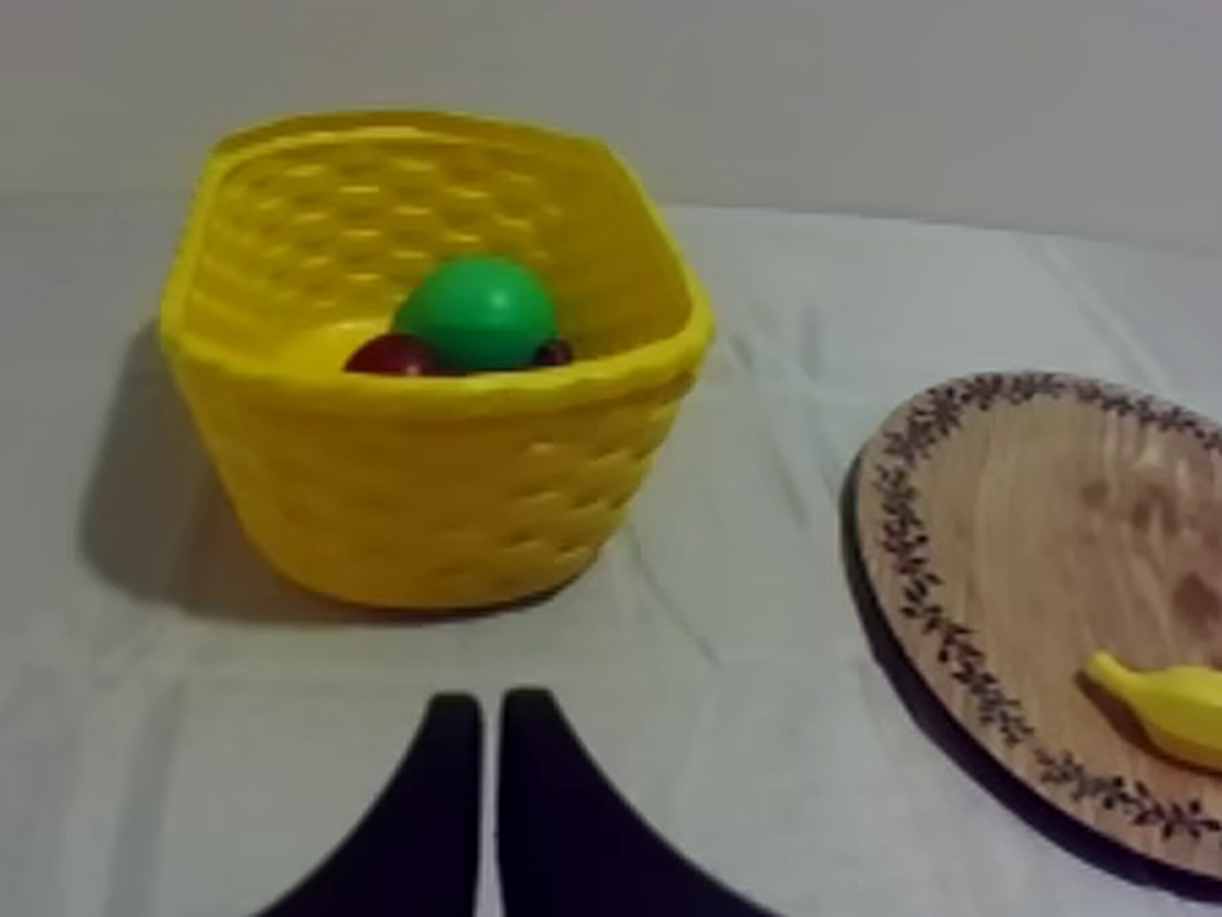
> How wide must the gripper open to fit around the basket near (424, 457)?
166 mm
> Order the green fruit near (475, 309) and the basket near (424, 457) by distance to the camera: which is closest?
the basket
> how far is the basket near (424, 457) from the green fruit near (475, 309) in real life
142 mm
